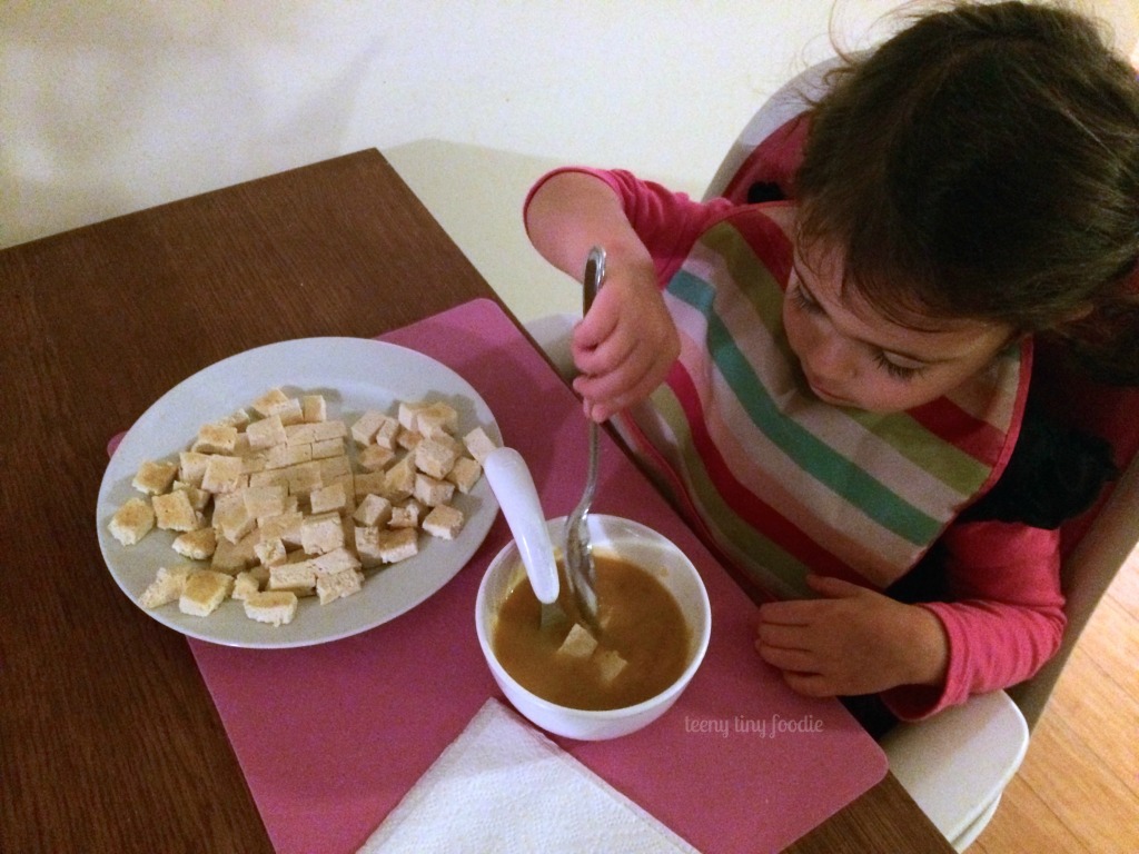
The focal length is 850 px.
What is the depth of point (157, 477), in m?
0.67
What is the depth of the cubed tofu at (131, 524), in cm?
63.6
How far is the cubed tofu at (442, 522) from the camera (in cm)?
64.5
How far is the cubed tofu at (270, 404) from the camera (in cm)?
72.5
